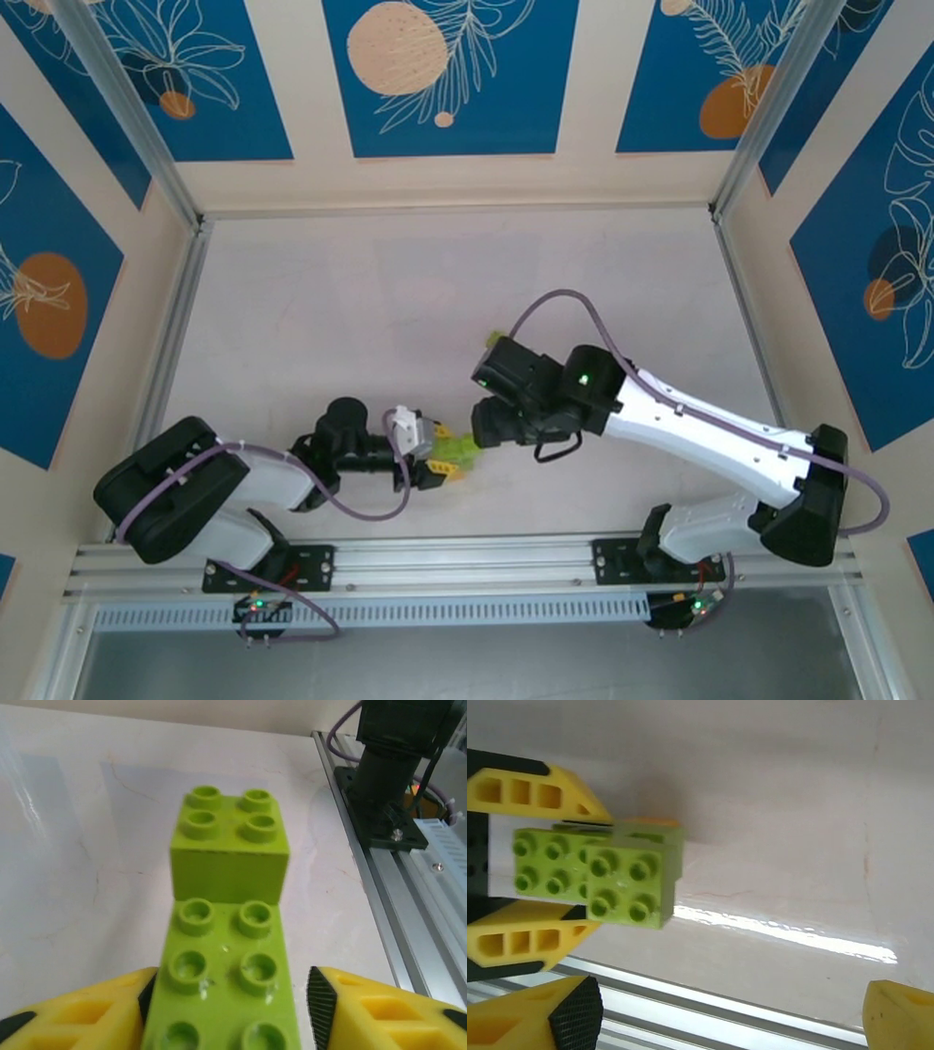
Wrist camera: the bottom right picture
**Question:** How far do I shift left or right to line up with the long brick @ (543, 858)? Reply in plain English.
**Answer:** I need to move sideways to line up with the long brick @ (543, 858), and the move is 86 mm to the left.

**Question:** remaining end effector advance to the bricks @ (631, 883)? Reply in plain English.
**Answer:** The remaining forward travel before the fingers are even with the bricks @ (631, 883) is 58 mm.

**Question:** Sighting down the gripper, is the bricks @ (631, 883) within 20 mm of that line? True or false?
**Answer:** False

**Question:** If I'm looking through this camera, how far away is the long brick @ (543, 858)? Reply in plain English.
**Answer:** The z-distance from the camera to the long brick @ (543, 858) is 169 mm.

